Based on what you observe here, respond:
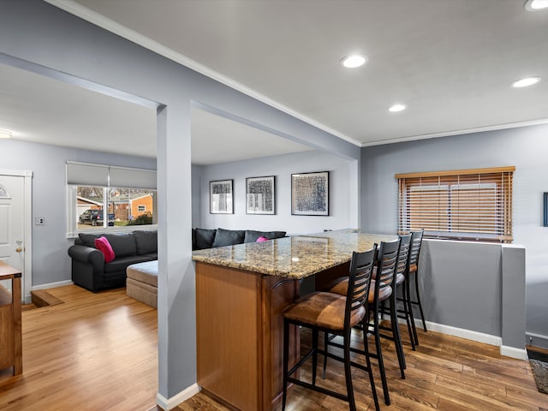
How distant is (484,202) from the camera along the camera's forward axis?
3.71m

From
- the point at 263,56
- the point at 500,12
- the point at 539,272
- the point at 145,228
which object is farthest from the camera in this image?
the point at 145,228

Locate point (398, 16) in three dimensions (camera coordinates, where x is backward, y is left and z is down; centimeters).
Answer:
(-155, -67, -102)

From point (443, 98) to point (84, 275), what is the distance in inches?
217

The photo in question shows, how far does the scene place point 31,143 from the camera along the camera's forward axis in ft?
15.1

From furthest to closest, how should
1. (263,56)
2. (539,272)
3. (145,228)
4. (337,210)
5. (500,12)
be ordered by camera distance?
(145,228) > (337,210) > (539,272) > (263,56) > (500,12)

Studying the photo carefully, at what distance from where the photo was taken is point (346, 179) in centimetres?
482

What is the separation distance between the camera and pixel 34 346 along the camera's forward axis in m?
2.76

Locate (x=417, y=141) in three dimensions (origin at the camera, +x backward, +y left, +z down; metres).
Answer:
(-4.20, -2.10, -0.93)

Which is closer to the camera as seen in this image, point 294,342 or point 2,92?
point 294,342

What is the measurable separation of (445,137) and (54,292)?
6.33 metres

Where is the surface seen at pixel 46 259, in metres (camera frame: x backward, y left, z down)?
(-4.76, 3.77, 0.90)

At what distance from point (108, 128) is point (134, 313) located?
2438 millimetres

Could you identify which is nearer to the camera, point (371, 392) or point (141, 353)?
point (371, 392)

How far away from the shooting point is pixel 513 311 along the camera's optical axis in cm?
262

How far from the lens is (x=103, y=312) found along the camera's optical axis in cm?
365

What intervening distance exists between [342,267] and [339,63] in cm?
193

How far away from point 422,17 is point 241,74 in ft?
4.00

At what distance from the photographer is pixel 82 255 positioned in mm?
4539

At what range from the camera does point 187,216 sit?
6.45ft

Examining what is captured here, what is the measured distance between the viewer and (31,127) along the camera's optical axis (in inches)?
147

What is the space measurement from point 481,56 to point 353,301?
187 centimetres

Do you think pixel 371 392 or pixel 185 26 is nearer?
pixel 185 26
